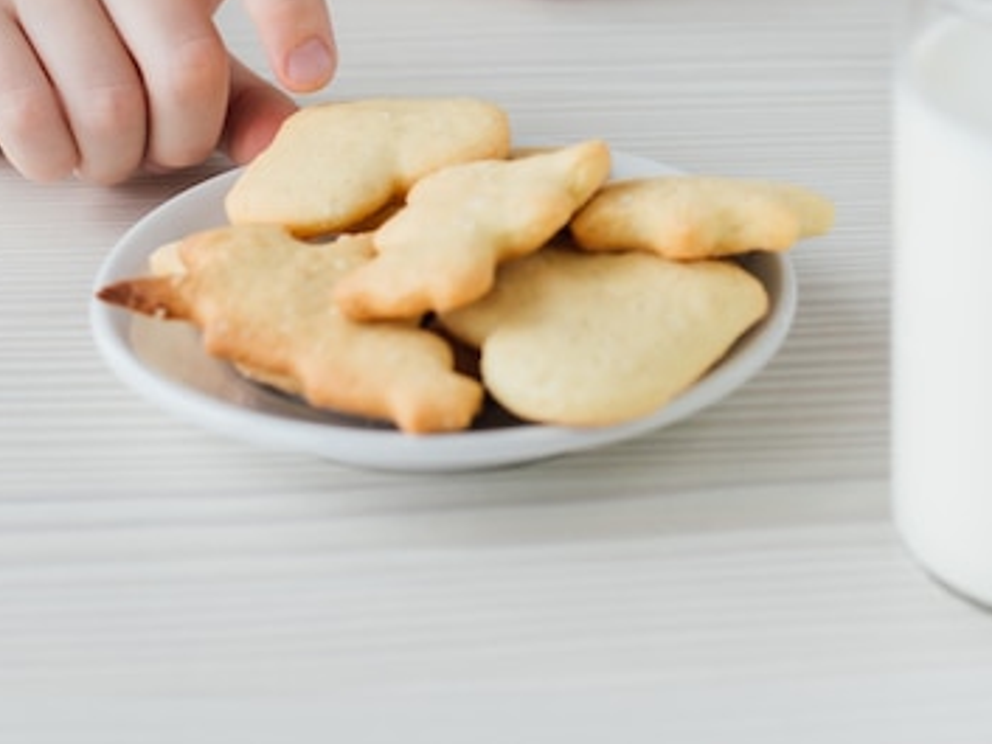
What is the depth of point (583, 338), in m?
0.514
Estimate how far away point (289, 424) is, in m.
0.520
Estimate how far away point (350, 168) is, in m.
0.606
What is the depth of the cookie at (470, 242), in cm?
53.4
